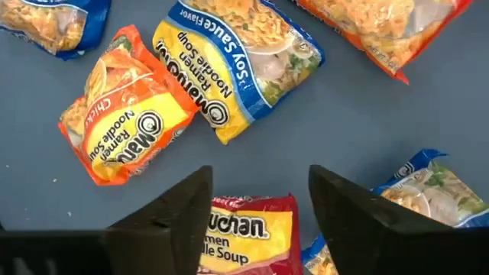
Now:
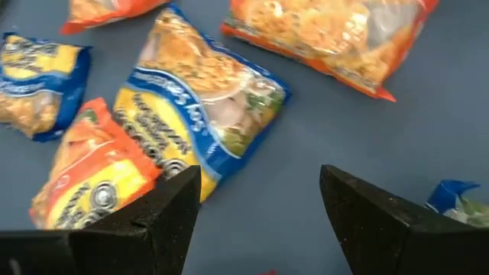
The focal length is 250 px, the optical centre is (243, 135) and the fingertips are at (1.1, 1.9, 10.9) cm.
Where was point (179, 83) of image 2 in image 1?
[228, 32]
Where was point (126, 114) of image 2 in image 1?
[168, 50]
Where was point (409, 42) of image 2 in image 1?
[433, 36]
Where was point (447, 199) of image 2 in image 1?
[424, 162]
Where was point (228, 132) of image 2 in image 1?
[268, 85]
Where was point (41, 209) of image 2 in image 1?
[74, 125]
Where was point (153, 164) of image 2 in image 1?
[193, 101]
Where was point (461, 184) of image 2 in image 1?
[437, 152]
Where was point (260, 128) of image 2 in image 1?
[295, 85]
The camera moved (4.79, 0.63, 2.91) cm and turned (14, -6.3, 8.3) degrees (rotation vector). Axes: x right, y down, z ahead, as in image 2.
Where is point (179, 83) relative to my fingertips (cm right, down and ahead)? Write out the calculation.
Match in image 1: (228, 32)
Lens distortion: small
Without the rotation = (228, 32) rotated by (-14, 6.3, -8.3) degrees = (246, 99)
Parallax in x = 246 - 179 = 67 px
Pixels from centre = 246 - 243 = 3 px
Depth = (focal length * move right - pixels from centre * move ahead) / parallax = (250 * 4.79 - 3 * 2.91) / 67 = (1197.5 - 8.73) / 67 = 1188.77 / 67 = 17.7 cm
Right of the camera = (x - centre x) * depth / focal length = (179 - 243) * 17.7 / 250 = -4.5 cm
Down from the camera = (y - centre y) * depth / focal length = (83 - 135) * 17.7 / 250 = -3.7 cm
Offset = (right, down, depth) - fingertips = (-4.5, -3.7, 17.7) - (1.1, 1.9, 10.9) = (-5.6, -5.6, 6.8) cm
Between the fingers? no
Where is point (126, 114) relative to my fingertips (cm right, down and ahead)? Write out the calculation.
Match in image 1: (168, 50)
Lens distortion: small
Without the rotation = (168, 50) rotated by (-14, 6.3, -8.3) degrees = (193, 124)
Parallax in x = 193 - 126 = 67 px
Pixels from centre = 193 - 243 = -50 px
Depth = (focal length * move right - pixels from centre * move ahead) / parallax = (250 * 4.79 - (-50) * 2.91) / 67 = (1197.5 - (-145.5)) / 67 = 1343 / 67 = 20.0 cm
Right of the camera = (x - centre x) * depth / focal length = (126 - 243) * 20.0 / 250 = -9.4 cm
Down from the camera = (y - centre y) * depth / focal length = (114 - 135) * 20.0 / 250 = -1.7 cm
Offset = (right, down, depth) - fingertips = (-9.4, -1.7, 20.0) - (1.1, 1.9, 10.9) = (-10.5, -3.6, 9.1) cm
Between the fingers? no
